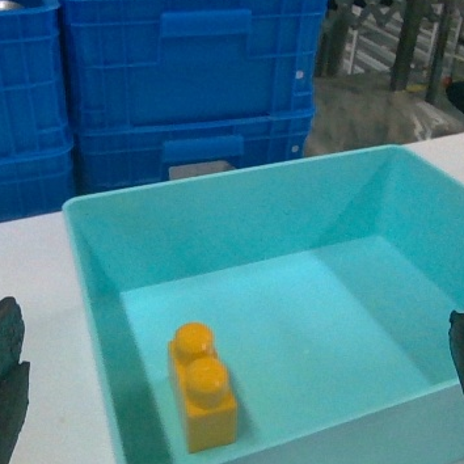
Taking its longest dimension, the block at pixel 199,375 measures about 0.076 meters.
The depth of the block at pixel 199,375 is 0.312 meters.
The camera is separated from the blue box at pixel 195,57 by 0.625 meters.
